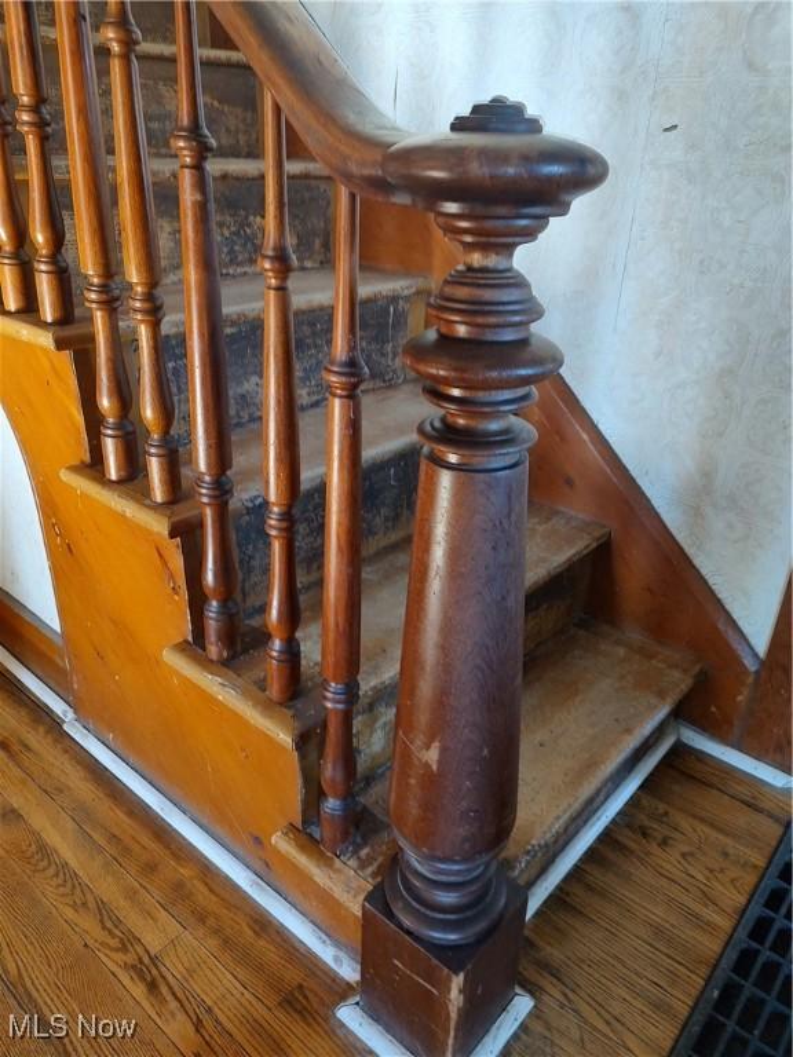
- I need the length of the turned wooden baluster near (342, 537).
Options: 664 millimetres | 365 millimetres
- 664 millimetres
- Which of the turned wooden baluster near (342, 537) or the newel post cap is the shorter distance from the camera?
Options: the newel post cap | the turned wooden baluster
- the newel post cap
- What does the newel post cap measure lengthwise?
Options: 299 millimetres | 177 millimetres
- 177 millimetres
